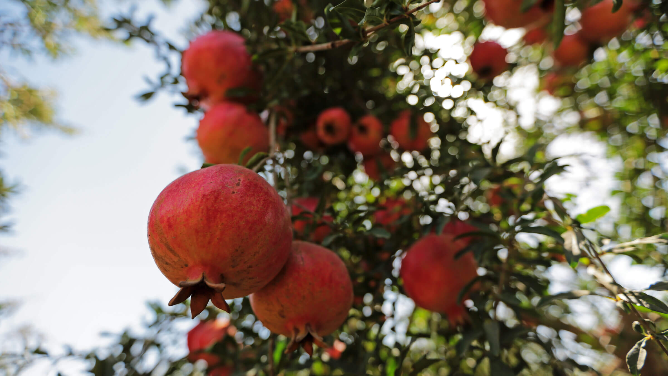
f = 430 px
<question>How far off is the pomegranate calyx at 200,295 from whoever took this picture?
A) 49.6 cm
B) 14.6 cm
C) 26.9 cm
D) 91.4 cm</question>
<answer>C</answer>
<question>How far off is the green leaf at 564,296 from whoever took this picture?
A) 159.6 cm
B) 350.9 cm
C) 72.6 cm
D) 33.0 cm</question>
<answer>D</answer>
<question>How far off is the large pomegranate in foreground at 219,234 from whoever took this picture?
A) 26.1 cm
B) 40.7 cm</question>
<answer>A</answer>
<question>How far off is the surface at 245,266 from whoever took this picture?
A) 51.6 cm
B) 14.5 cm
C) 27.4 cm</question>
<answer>C</answer>
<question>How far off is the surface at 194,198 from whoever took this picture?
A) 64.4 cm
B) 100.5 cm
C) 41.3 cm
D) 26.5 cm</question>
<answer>D</answer>
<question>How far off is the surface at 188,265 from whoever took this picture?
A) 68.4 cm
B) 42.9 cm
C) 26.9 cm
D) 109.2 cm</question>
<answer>C</answer>
